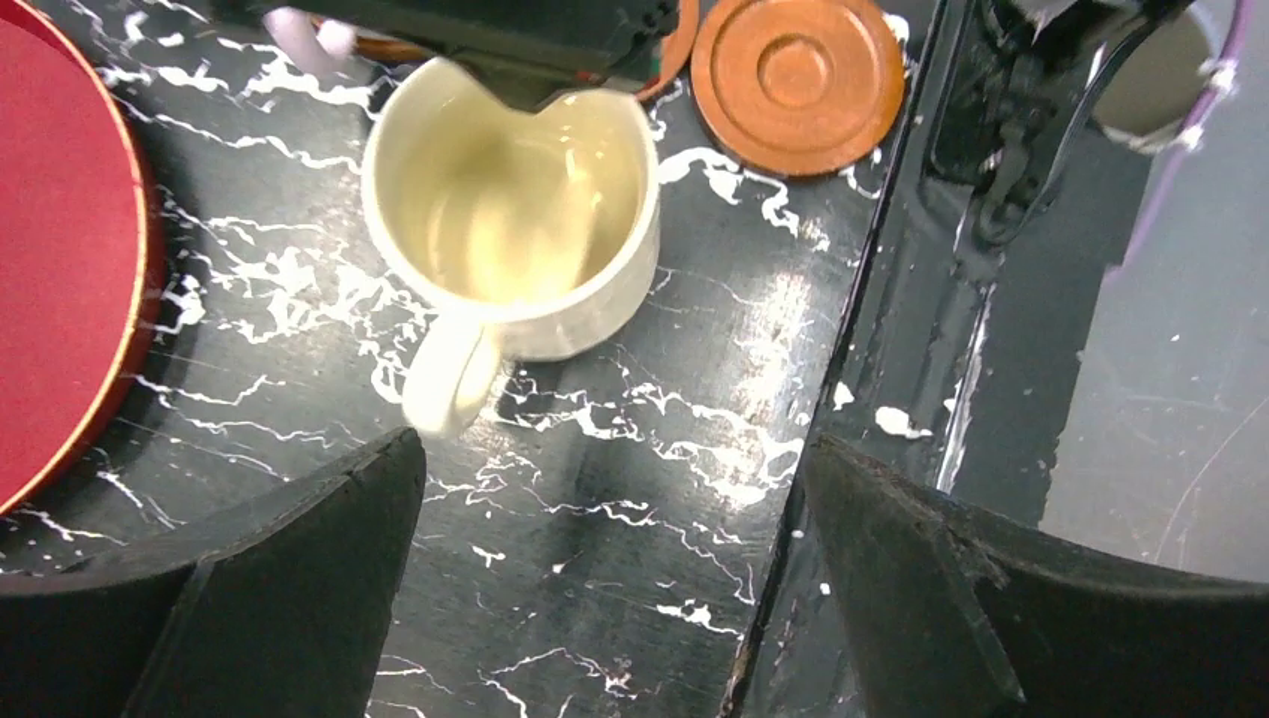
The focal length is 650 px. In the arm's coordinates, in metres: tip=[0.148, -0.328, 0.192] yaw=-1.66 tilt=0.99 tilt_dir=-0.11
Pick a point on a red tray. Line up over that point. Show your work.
Red tray: pixel (81, 250)
Where the gripper would land: (603, 439)
Gap right in the image ≈ -0.262 m
Gap up in the image ≈ 0.092 m
Image right, in the arm's axes = (cos(yaw), sin(yaw)) = (cos(-1.66), sin(-1.66)) = (-0.089, -0.996)
Image up, in the arm's axes = (-sin(yaw), cos(yaw)) = (0.996, -0.089)
Move = gap right · image right + gap up · image up = -0.262 · (-0.089, -0.996) + 0.092 · (0.996, -0.089) = (0.115, 0.253) m
New position = tip + move = (0.148, -0.328) + (0.115, 0.253) = (0.263, -0.075) m
Distance to move = √(0.115² + 0.253²) = 0.278 m
Already lined up (within 0.02 m)? 0.278 ≥ 0.02, so no
